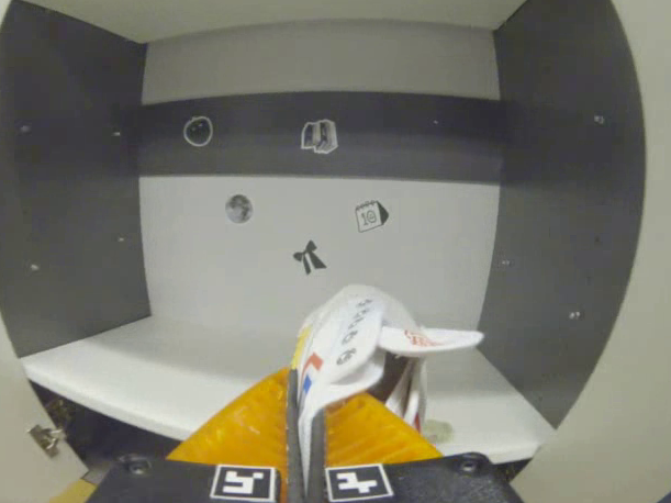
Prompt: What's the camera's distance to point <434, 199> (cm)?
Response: Around 41.0 cm.

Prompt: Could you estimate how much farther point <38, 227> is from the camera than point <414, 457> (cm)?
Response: Around 18.1 cm.

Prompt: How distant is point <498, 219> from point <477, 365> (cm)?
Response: Around 20.3 cm.

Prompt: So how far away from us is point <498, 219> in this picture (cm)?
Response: Around 40.6 cm.

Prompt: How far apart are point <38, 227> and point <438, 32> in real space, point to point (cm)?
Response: Around 53.1 cm.

